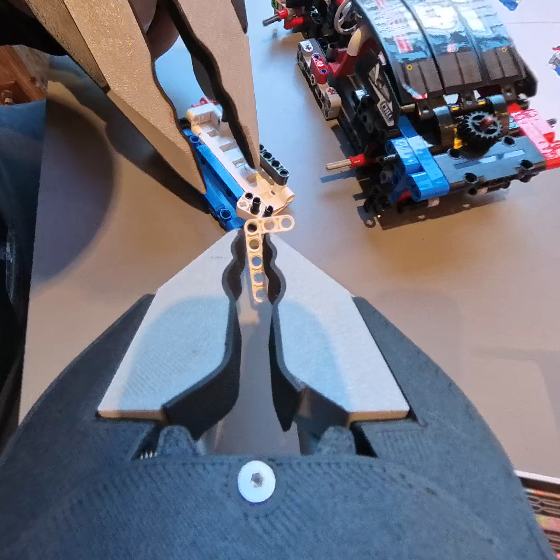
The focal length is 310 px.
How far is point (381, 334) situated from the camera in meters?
0.086

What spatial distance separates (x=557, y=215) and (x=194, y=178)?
0.234m

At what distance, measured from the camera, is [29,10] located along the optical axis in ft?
0.568

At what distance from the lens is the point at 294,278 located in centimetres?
10.5

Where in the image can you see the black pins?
[255, 203]

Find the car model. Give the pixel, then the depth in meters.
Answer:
[427, 87], 0.166 meters

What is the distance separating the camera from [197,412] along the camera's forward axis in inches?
2.66

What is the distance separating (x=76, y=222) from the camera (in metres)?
0.188

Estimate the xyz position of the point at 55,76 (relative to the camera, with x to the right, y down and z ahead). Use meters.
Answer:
(-0.182, -0.165, 0.229)

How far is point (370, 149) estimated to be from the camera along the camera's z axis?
19.4 centimetres

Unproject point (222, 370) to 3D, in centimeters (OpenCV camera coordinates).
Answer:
(-1.4, 2.0, 7.2)

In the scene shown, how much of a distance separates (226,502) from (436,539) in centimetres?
3.0

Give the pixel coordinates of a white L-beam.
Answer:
(257, 256)

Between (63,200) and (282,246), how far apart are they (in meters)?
0.165

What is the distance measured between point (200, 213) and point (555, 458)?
227mm

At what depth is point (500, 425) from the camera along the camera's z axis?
170mm

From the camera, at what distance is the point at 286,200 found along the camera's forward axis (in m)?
0.198
